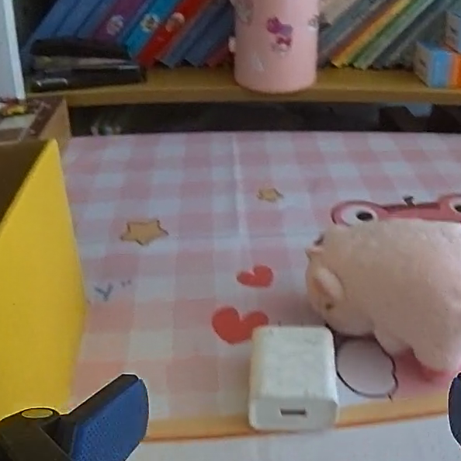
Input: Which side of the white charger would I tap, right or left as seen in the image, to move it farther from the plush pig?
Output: Right.
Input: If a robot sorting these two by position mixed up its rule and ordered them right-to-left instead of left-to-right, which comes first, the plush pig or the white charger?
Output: The plush pig.
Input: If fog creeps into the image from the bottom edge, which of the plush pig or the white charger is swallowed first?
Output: The white charger.
